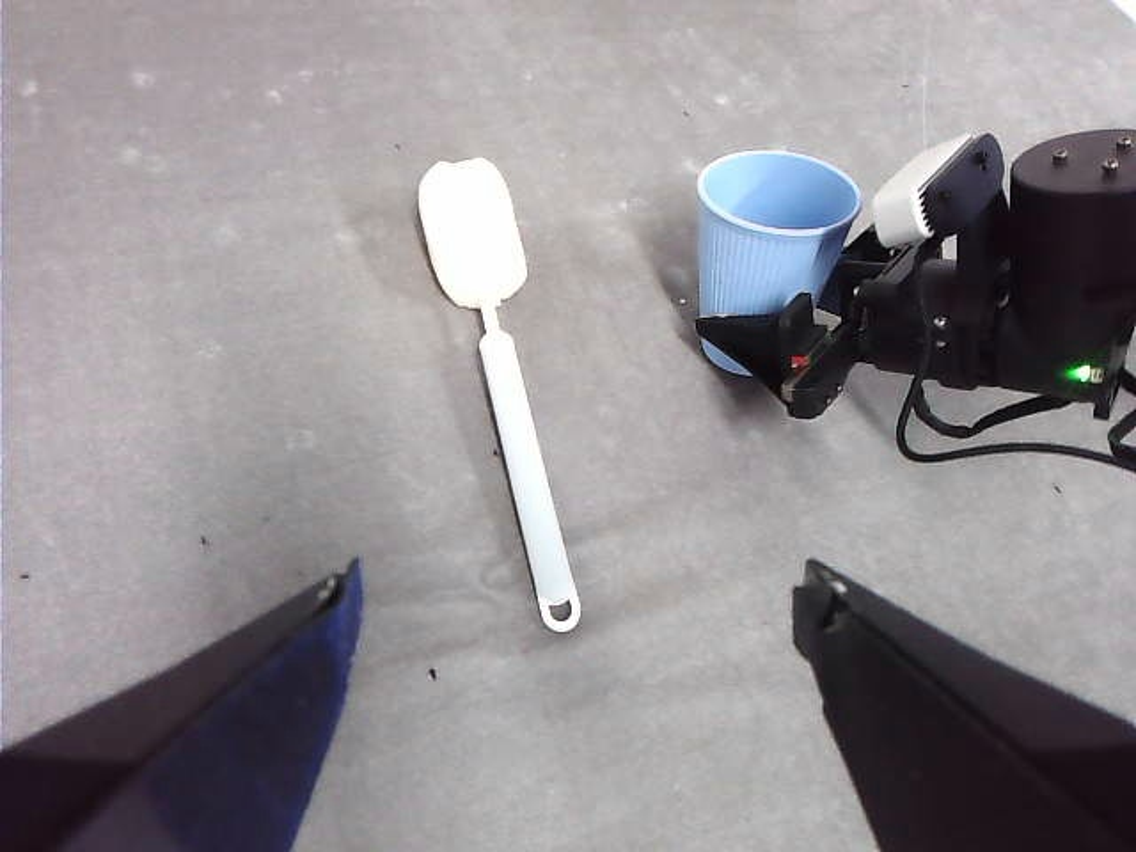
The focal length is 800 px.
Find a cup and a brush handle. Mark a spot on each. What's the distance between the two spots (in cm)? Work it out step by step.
Cup: at (778, 212), depth ≈ 45.5 cm
Brush handle: at (554, 584), depth ≈ 39.0 cm
Difference in the image plane ≈ 23.3 cm
Depth difference = 45.5 - 39.0 = 6.5 cm
Total distance = √(difference in the image plane² + depth difference²) = √(23.3² + 6.5²) = 24.2 cm
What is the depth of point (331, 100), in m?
0.55
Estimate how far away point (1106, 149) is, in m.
0.30
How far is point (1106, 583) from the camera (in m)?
0.46
